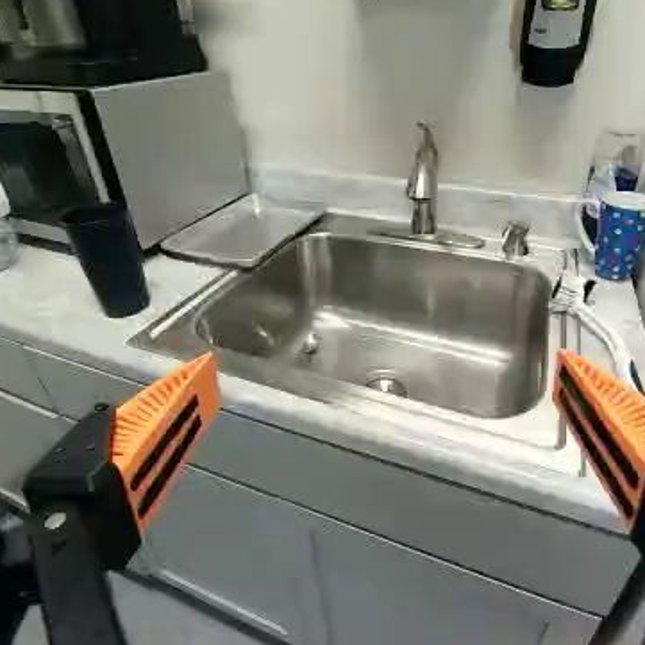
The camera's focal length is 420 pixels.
Prompt: Suppose something hits the faucet on the side opposite the dark cup. Does the faucet move left or right in the image?
Response: left

Prompt: Hooking the basin seen at column 424, row 324 and towing it leftward across the picture would take it which way, toward the centre or away from the centre?
Response: toward the centre

Prompt: To place a cup beside the faucet on the side away from the polka-dotted mug, should it go right or left of the faucet in the image?
Response: left

Prompt: Put a dot at the midpoint of the polka-dotted mug and the dark cup: is the dark cup to the dot's left or right?
Response: left

Prompt: If this photo were mirrored side-to-side, on which side of centre would the basin seen at column 424, row 324 be: right or left?
Response: left

